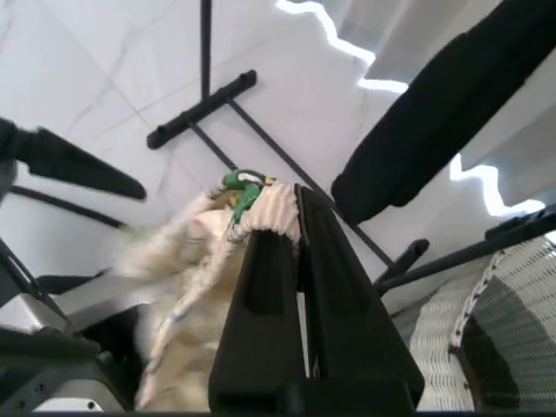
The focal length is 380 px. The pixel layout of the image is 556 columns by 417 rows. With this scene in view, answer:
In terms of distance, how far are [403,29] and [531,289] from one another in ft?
2.541

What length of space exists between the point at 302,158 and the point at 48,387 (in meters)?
0.860

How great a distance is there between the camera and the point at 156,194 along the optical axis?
3.263ft

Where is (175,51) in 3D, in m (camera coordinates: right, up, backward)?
(-0.322, 0.492, -1.151)

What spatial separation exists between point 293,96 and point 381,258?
562 millimetres

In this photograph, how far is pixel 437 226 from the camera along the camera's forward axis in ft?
3.675

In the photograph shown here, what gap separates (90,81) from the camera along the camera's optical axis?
106.6 cm

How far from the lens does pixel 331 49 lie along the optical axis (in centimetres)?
126.0

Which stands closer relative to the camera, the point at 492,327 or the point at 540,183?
the point at 492,327

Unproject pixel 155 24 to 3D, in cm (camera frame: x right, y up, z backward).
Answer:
(-39.2, 58.8, -117.0)

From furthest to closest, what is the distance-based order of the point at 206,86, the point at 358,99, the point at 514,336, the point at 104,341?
the point at 358,99, the point at 206,86, the point at 514,336, the point at 104,341

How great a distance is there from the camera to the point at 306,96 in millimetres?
1189

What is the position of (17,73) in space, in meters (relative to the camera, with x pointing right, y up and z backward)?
(-0.749, 0.389, -1.028)

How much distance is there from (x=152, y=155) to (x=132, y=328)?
0.526 metres

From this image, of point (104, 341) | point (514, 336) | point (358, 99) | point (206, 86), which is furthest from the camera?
point (358, 99)

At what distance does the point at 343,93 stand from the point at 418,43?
25.4cm

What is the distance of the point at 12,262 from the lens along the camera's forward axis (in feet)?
1.419

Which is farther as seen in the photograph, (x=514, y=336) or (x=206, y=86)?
(x=206, y=86)

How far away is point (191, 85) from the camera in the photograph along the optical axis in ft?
3.680

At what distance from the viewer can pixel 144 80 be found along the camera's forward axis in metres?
1.098

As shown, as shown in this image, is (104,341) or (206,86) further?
(206,86)

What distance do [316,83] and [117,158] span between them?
65.5 centimetres

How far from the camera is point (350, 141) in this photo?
3.818 feet
